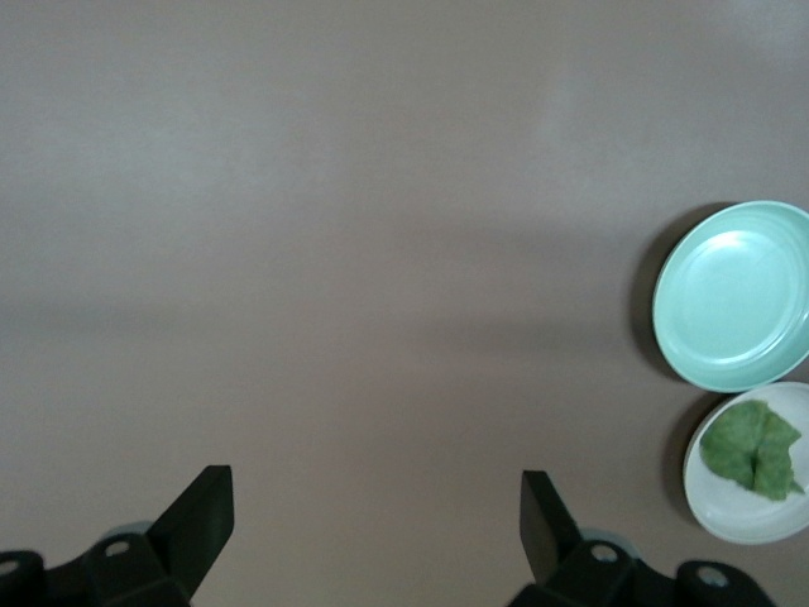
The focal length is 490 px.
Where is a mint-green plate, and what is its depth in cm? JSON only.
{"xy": [731, 294], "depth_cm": 51.1}
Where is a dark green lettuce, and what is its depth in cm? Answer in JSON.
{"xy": [746, 445], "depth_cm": 54.0}
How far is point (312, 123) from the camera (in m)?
0.45
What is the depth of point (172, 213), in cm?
45.6
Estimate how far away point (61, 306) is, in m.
0.47
